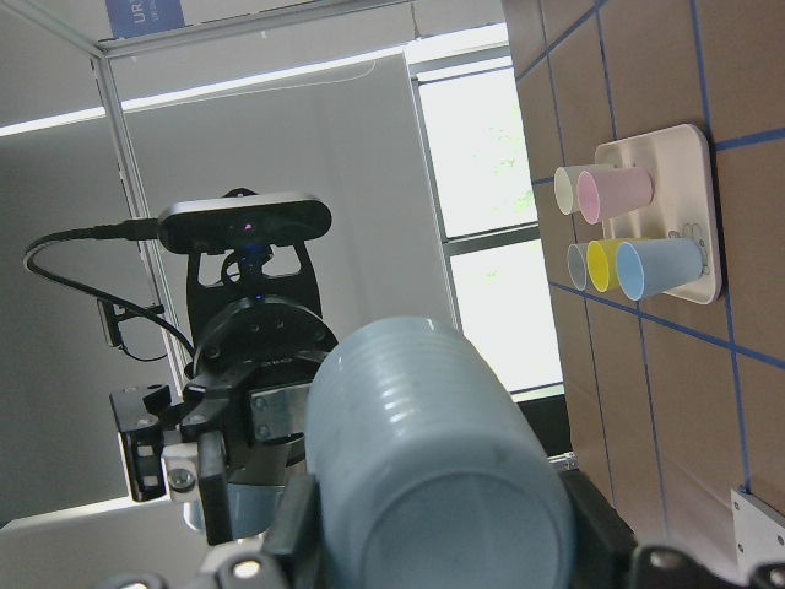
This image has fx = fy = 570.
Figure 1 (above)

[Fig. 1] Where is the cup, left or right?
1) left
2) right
2
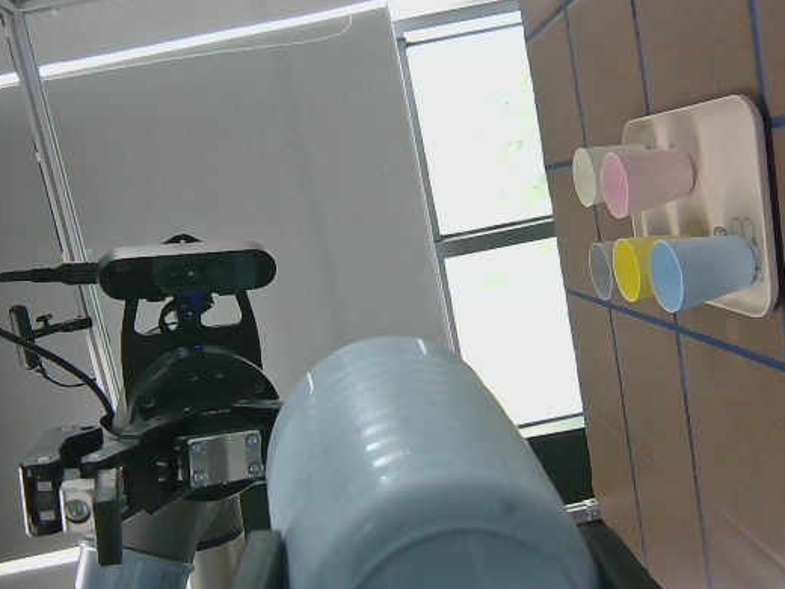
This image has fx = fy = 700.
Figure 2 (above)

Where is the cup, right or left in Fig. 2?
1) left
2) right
2
